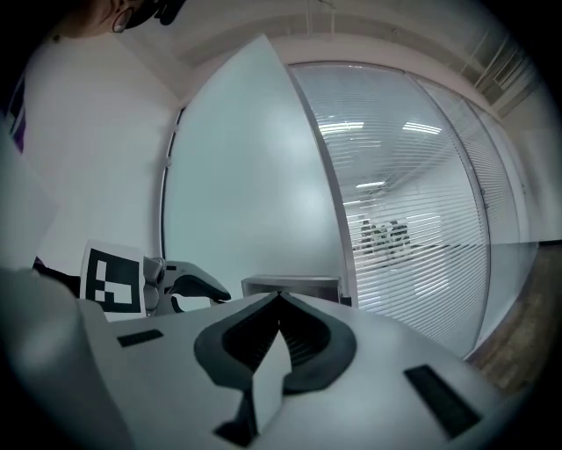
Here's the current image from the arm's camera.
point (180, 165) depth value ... 26.5 in
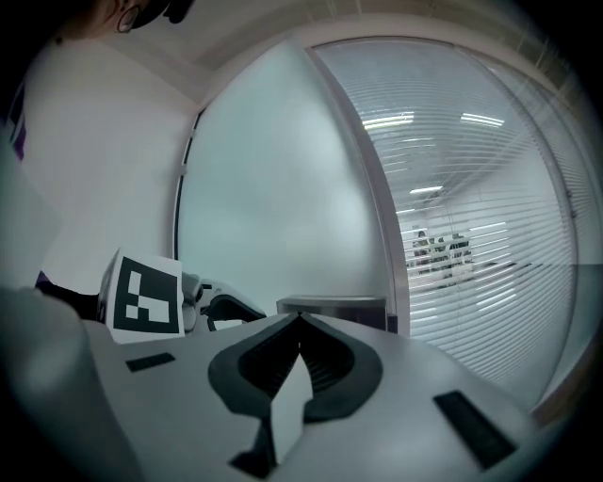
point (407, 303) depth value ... 10.4 in
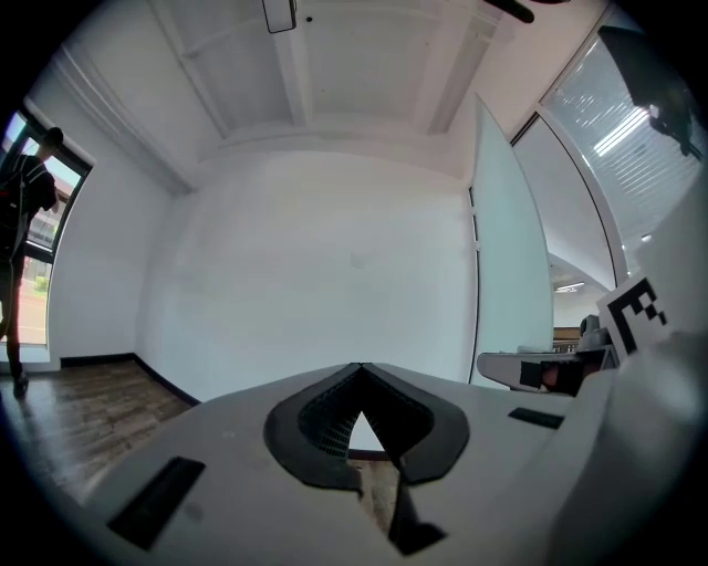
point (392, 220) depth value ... 48.1 in
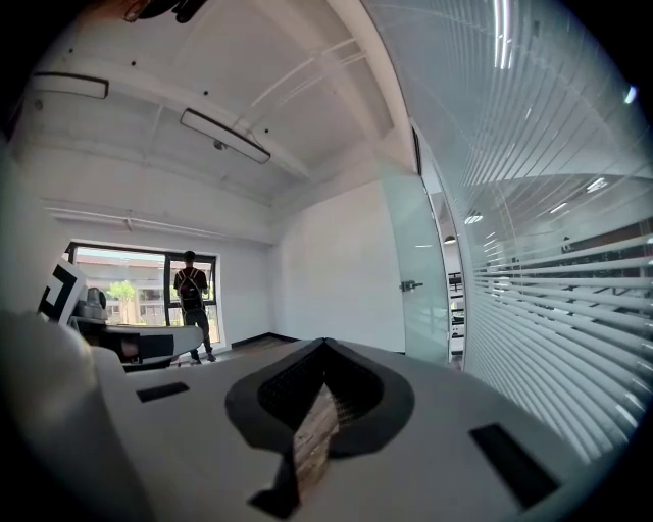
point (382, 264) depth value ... 77.4 in
